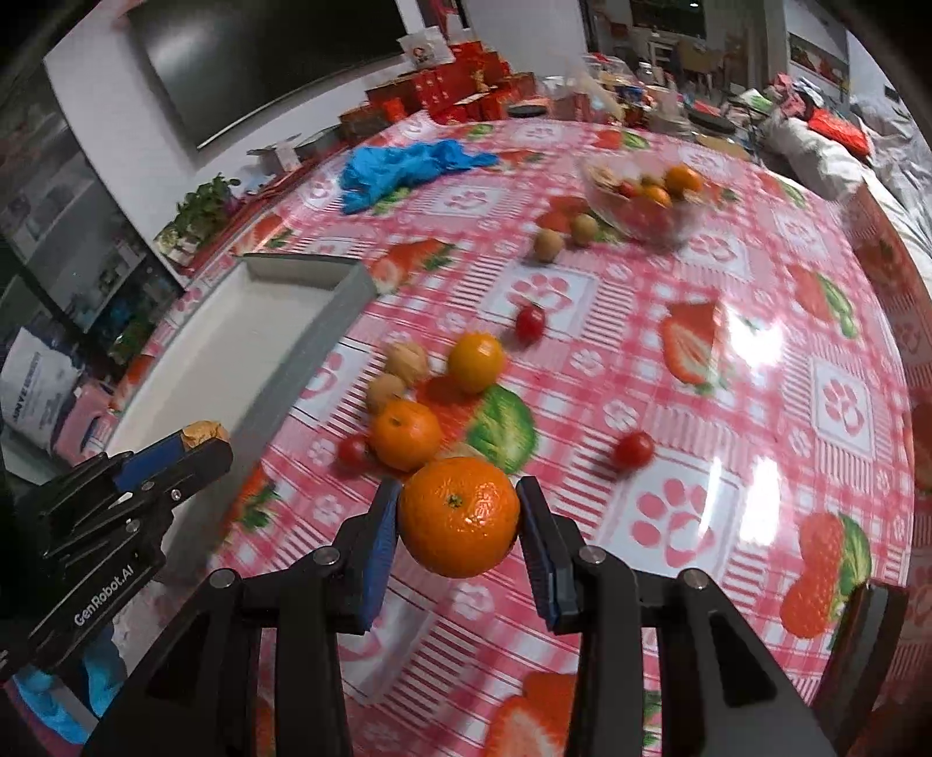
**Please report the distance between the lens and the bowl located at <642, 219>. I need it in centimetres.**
23.5 centimetres

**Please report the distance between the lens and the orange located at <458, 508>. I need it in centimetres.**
9.7 centimetres

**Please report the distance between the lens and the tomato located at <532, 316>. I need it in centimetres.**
21.3 centimetres

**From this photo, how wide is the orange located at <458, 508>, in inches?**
1.4 inches

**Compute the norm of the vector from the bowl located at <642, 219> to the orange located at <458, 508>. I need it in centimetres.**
26.8 centimetres

